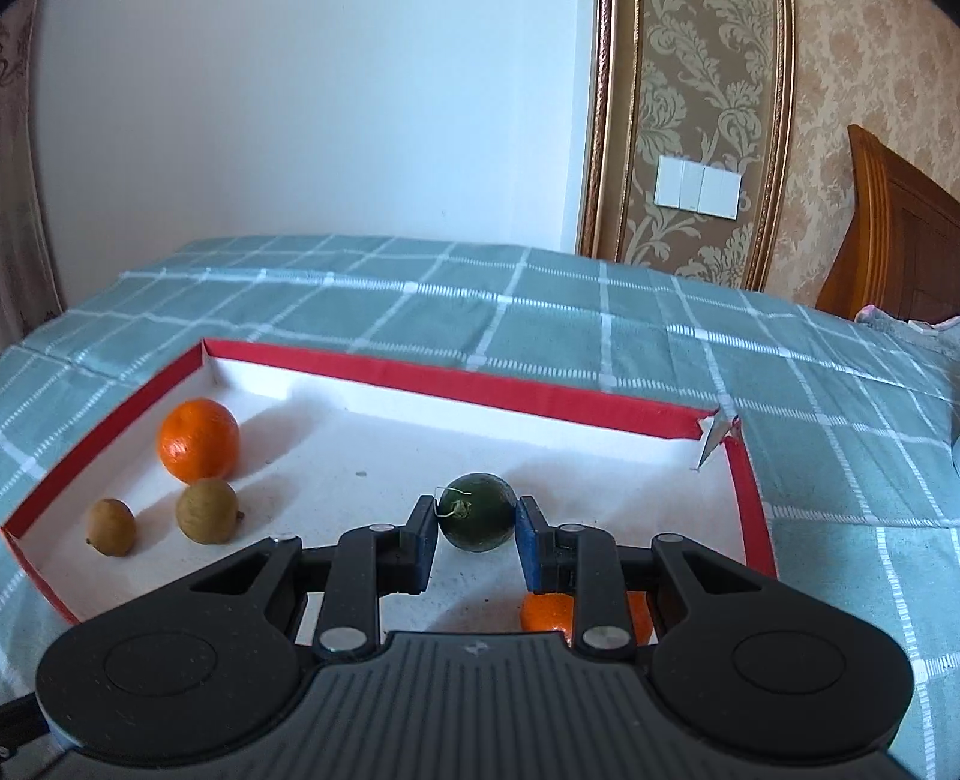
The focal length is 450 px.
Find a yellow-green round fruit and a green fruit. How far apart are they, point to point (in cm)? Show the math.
Yellow-green round fruit: at (111, 526), depth: about 14.5 cm
Green fruit: at (474, 507), depth: about 13.2 cm
Offset in the image plane: about 16.3 cm
Depth offset = 14.5 - 13.2 = 1.3 cm
Distance = sqrt(offset in the image plane^2 + depth offset^2) = sqrt(16.3^2 + 1.3^2) = 16.4 cm
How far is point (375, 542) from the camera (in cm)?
9.2
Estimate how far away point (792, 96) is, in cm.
53.7
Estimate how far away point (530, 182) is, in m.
0.737
